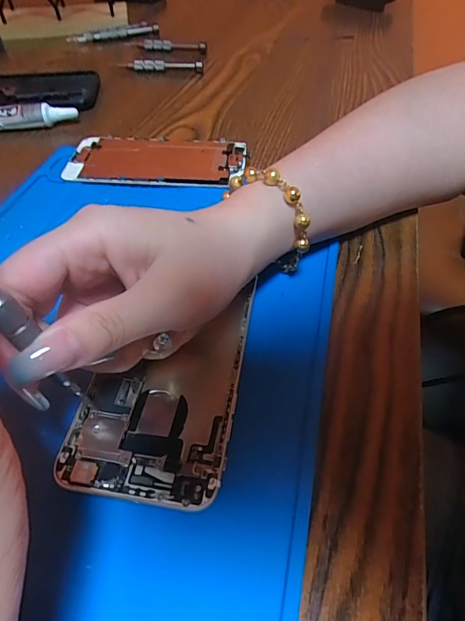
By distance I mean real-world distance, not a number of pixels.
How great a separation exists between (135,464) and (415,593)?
11.2 centimetres

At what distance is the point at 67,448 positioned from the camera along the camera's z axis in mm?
168

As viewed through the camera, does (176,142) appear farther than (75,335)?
Yes

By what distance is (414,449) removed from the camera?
17.5cm

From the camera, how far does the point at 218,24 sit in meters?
0.72

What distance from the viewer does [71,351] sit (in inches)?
5.64

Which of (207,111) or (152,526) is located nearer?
(152,526)

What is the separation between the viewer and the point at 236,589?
143mm

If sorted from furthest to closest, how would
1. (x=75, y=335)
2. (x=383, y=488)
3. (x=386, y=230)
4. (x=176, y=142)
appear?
(x=176, y=142) → (x=386, y=230) → (x=383, y=488) → (x=75, y=335)

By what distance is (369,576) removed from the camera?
146mm

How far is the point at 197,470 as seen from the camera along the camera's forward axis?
0.537 feet

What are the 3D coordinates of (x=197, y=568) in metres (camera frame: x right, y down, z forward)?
(-0.012, 0.092, 0.146)

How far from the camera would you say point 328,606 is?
0.14 m

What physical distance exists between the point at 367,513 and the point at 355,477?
14 millimetres

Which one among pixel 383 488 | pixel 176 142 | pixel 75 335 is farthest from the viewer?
pixel 176 142

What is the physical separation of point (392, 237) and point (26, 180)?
0.27m

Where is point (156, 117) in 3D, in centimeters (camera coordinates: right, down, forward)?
(-7.0, -17.7, 37.7)

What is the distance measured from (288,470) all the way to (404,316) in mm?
107

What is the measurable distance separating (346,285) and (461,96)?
0.14 m

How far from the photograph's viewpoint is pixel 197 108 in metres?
0.39

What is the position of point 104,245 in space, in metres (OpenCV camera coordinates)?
(-0.047, -0.024, 0.151)

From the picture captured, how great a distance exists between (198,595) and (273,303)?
13.7 centimetres

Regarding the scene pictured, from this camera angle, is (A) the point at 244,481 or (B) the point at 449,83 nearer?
(A) the point at 244,481
